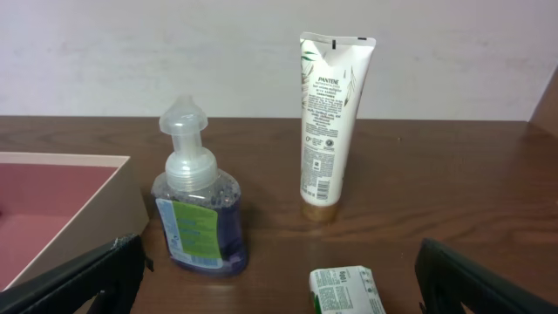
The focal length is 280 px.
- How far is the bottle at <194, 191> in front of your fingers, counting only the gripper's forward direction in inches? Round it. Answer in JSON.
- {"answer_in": 5}
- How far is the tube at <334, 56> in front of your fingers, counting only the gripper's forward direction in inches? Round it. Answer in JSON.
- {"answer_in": 8}
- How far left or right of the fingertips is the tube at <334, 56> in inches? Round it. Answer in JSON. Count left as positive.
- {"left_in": -2}
